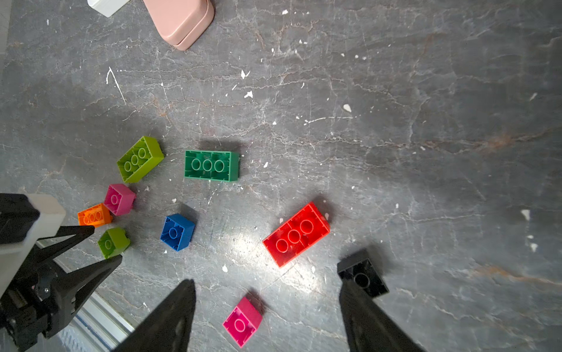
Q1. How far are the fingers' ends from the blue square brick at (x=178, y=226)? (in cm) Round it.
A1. The fingertips are 20 cm from the blue square brick at (x=178, y=226).

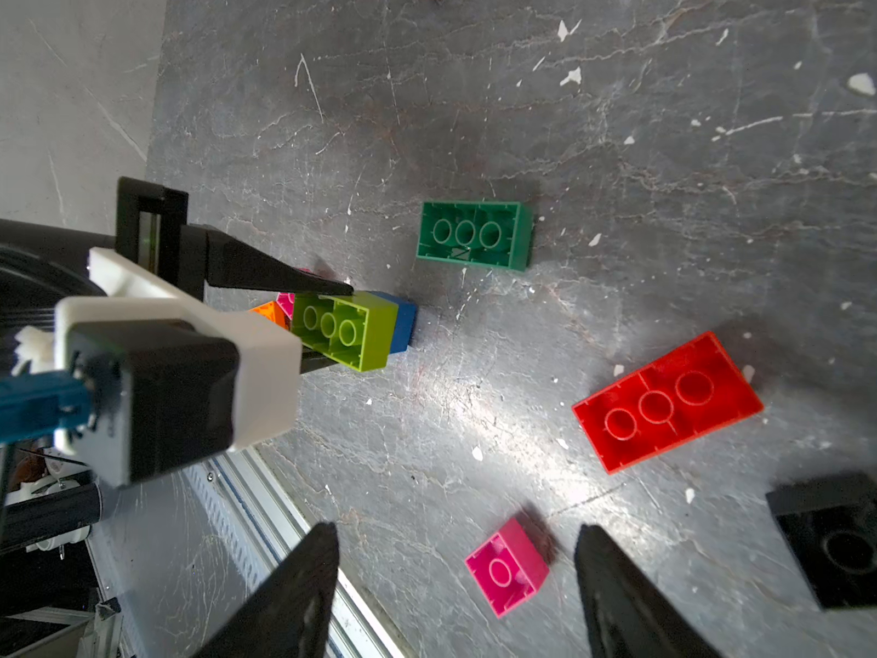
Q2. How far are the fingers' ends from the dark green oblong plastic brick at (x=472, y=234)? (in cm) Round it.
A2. The fingertips are 16 cm from the dark green oblong plastic brick at (x=472, y=234).

